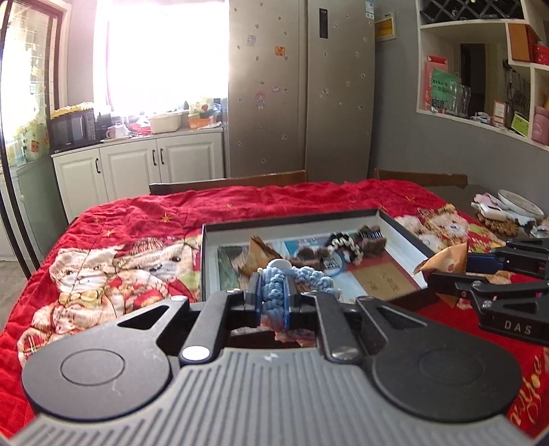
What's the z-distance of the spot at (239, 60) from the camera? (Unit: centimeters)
115.3
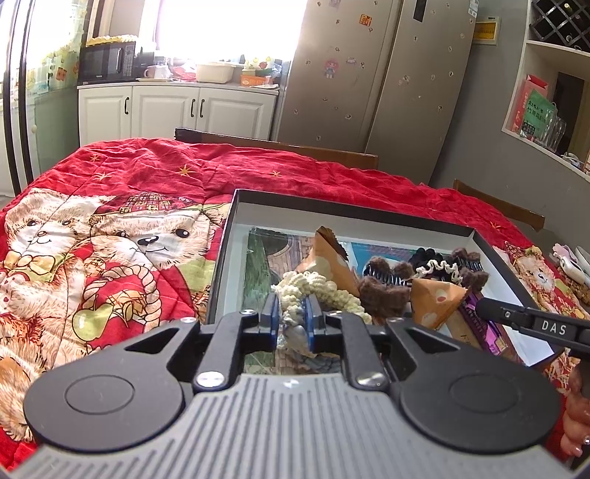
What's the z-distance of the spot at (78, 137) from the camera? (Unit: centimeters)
142.3
